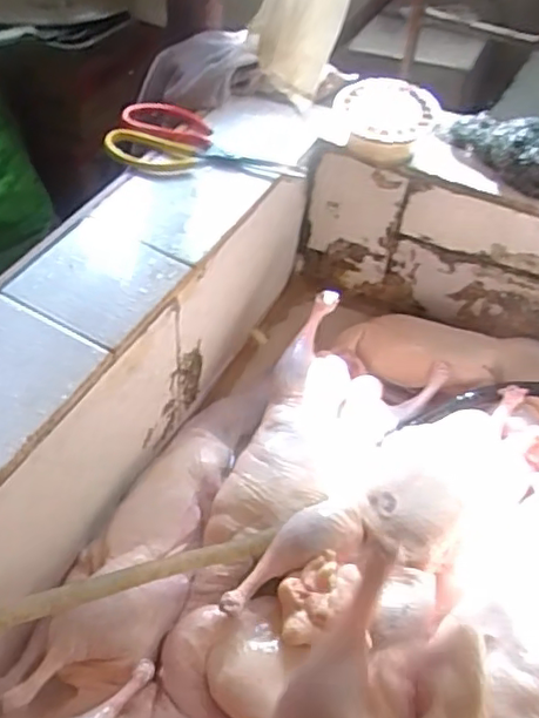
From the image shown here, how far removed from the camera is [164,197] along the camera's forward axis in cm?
61.0

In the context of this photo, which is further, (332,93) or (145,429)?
(332,93)

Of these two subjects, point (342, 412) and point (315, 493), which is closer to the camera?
point (315, 493)

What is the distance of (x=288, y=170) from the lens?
65.0 centimetres

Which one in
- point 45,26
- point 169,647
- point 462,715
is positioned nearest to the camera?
point 462,715

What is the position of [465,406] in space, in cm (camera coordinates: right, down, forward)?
(18.6, 4.6, 65.5)

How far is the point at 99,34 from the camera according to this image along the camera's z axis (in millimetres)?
1291

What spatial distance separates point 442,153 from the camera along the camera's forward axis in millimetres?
710

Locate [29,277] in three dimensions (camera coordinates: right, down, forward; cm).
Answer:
(-17.7, -5.9, 52.0)

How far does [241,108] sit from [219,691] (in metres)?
0.56

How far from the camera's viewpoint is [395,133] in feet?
2.33

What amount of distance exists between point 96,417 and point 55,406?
55mm

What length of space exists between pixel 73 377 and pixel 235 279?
0.25 m

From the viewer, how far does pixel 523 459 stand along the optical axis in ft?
2.10

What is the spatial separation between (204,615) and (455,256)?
447mm

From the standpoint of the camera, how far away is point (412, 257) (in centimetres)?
75.9

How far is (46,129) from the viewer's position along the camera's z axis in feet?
4.58

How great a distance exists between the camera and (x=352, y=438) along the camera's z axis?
0.64 m

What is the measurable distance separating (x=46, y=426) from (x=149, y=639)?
0.18 metres

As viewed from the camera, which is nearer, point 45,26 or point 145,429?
point 145,429

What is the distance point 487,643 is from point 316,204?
0.48 meters

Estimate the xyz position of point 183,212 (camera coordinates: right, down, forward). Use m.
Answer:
(-0.072, -0.122, 0.596)

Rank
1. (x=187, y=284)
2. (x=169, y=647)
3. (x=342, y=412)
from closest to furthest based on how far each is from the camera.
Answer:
(x=169, y=647) < (x=187, y=284) < (x=342, y=412)
